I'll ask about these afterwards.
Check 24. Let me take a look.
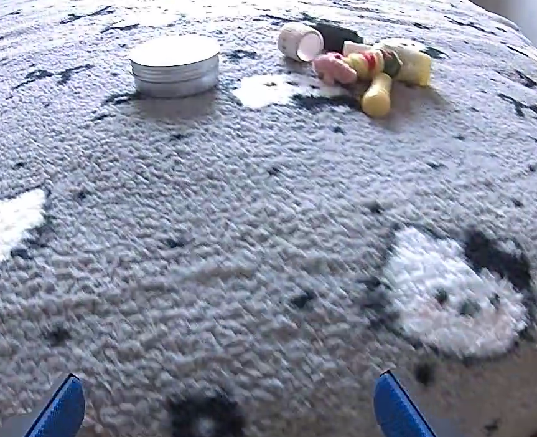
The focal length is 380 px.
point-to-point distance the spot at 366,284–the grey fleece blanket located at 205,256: 7.1 cm
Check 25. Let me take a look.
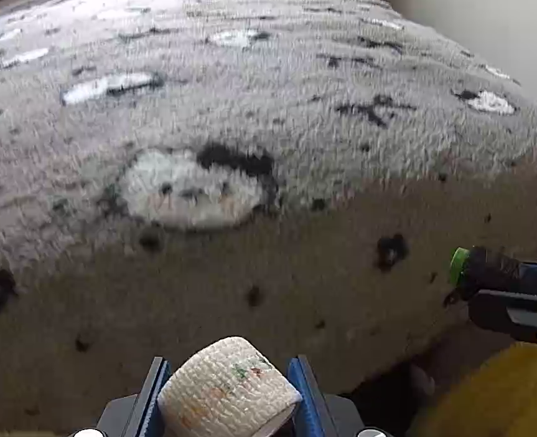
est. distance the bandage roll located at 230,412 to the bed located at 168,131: 21.5 cm
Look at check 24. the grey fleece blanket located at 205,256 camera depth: 16.4 cm
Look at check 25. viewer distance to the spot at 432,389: 54.9 cm
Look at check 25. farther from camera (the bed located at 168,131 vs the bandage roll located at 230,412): the bed
